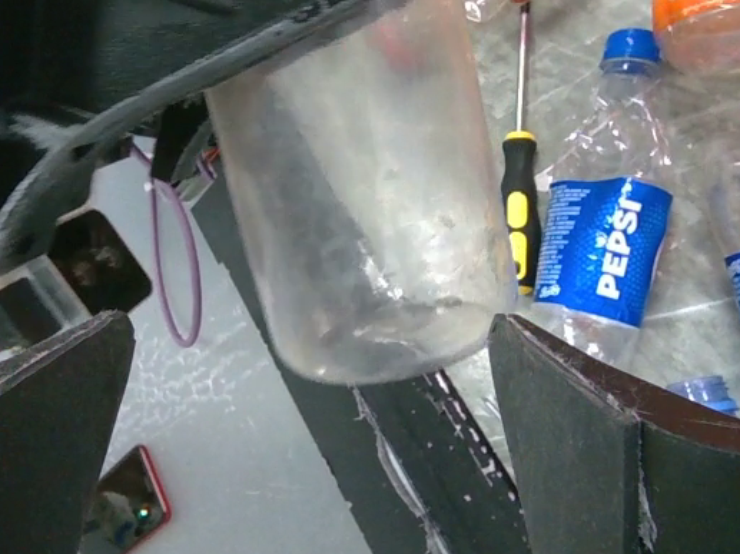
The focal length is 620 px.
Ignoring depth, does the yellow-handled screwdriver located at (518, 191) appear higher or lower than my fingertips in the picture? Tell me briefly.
The yellow-handled screwdriver located at (518, 191) is higher in the picture.

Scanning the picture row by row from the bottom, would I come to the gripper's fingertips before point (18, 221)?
Yes.

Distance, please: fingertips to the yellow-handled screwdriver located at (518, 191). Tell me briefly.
Right now, the yellow-handled screwdriver located at (518, 191) is 27.2 cm from the gripper tips.

